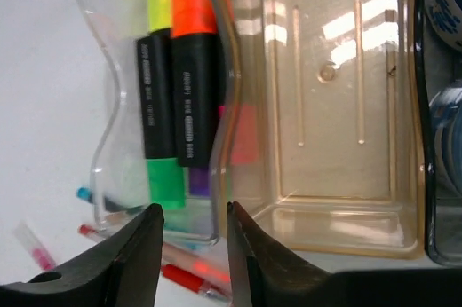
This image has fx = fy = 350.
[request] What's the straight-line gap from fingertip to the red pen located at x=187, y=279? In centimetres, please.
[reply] 10.8
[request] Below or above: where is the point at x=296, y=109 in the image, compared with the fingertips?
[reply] above
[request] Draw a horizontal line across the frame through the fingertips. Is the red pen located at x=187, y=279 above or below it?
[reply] below
